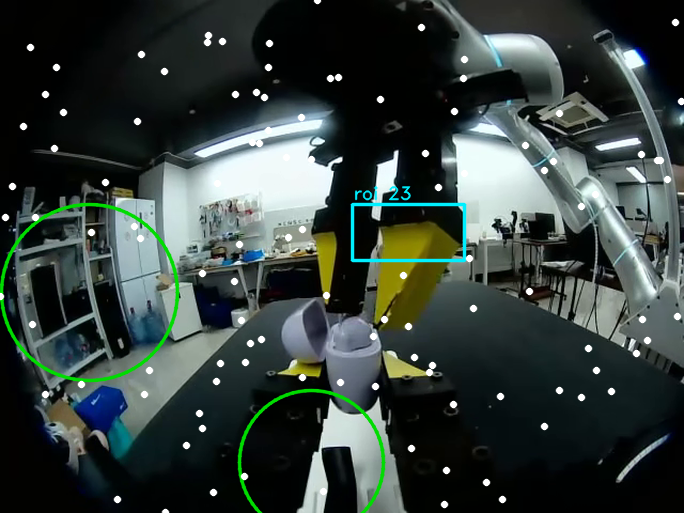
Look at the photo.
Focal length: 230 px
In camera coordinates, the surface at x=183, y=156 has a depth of 2.54 m.
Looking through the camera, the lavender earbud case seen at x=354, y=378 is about 0.08 m away.
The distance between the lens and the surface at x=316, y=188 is 2.99 m.
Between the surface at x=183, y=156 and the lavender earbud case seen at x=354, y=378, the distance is 4.24 m.
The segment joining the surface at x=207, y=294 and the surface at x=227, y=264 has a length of 0.52 m.
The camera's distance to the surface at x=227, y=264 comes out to 2.61 m.
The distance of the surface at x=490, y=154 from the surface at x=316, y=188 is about 2.86 m.
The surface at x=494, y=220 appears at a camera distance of 2.75 m.
